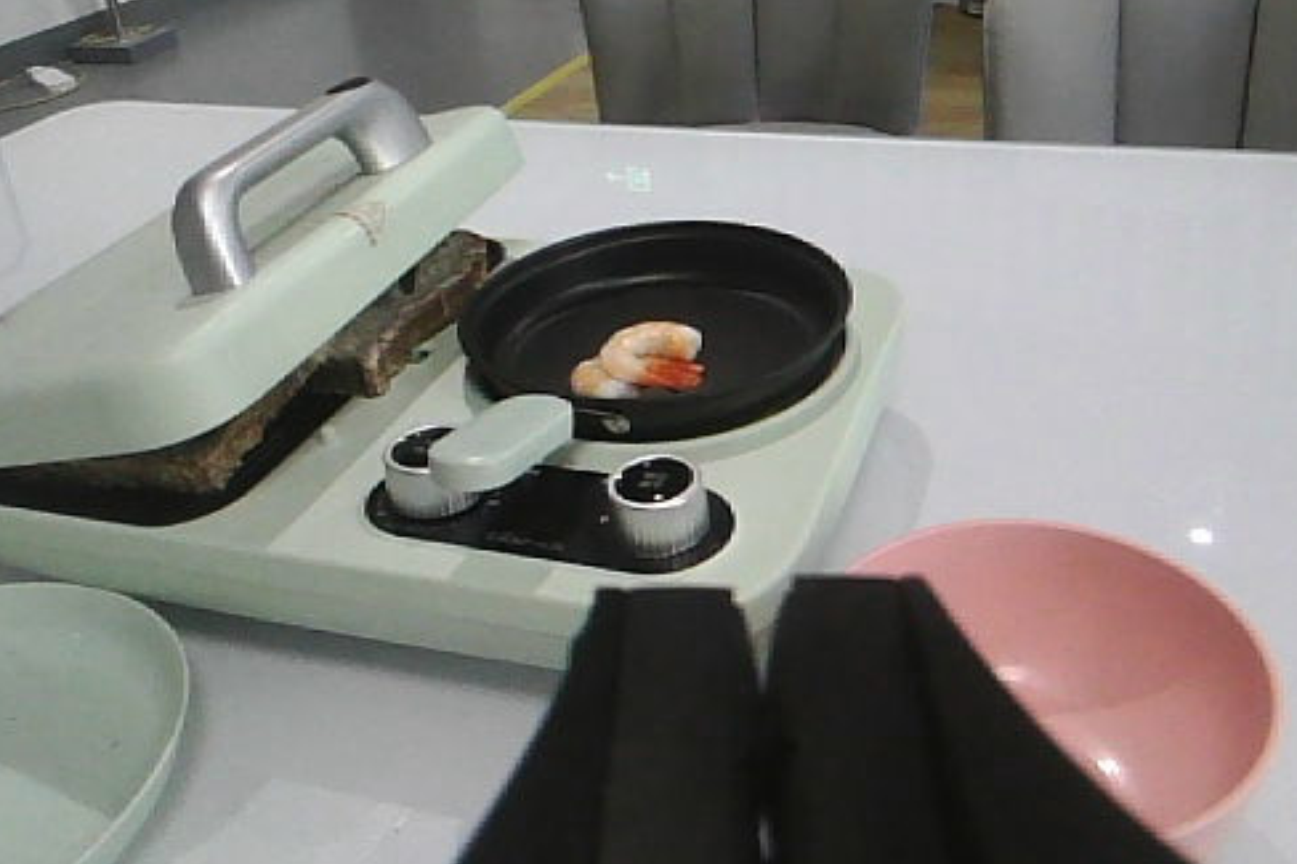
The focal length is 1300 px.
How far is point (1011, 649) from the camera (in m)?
0.411
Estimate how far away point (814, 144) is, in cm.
92.8
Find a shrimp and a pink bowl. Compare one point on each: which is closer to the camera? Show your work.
Shrimp: pixel (647, 352), depth ≈ 52.8 cm
Pink bowl: pixel (1125, 657), depth ≈ 40.1 cm
Comparison: 40.1 < 52.8
Answer: pink bowl
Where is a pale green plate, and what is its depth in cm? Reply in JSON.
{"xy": [38, 697], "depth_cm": 46.5}
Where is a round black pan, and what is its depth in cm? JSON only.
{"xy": [766, 299], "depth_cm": 58.9}
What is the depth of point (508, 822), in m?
0.080
